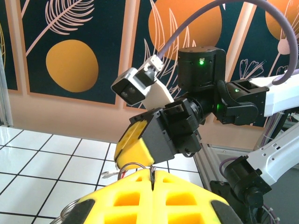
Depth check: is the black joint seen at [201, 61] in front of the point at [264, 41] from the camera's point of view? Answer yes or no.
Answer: Yes.
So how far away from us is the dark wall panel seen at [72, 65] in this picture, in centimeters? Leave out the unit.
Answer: 62.7
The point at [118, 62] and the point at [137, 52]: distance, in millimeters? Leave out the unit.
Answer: 76
